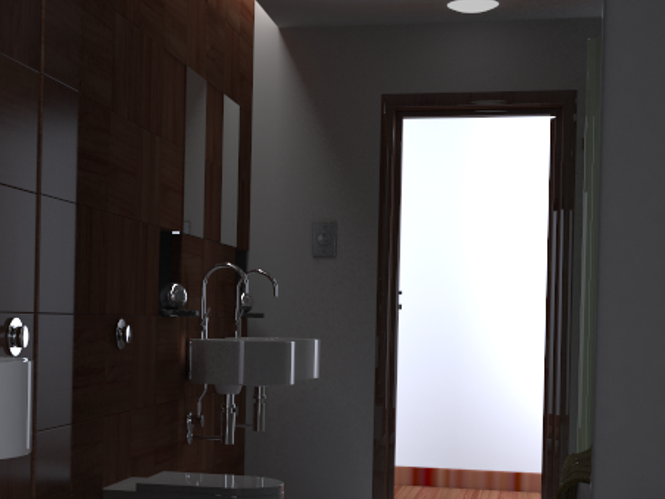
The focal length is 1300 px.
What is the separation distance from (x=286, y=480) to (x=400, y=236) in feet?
2.43

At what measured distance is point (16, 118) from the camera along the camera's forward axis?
3274 millimetres

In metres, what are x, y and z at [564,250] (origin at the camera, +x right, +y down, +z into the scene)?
(0.60, 0.01, 3.52)

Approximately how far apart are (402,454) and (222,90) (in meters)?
1.12

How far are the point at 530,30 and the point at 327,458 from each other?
4.14 ft

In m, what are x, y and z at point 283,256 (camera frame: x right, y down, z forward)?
(-0.14, 0.02, 3.62)

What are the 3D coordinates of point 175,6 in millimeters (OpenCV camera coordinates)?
(-444, -685, 3706)

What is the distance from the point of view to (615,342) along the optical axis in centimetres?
351

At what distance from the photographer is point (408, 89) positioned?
3.60 meters

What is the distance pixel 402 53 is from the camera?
3607mm

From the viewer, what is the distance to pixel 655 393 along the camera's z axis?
3.49 metres

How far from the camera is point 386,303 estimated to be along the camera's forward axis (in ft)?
11.7

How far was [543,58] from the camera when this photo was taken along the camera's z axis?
3555 millimetres

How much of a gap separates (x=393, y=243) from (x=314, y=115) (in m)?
0.42

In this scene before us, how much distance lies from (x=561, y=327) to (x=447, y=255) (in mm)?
350

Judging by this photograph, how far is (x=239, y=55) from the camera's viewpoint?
3672mm

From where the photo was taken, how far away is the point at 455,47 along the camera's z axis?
141 inches

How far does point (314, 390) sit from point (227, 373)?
0.82 ft
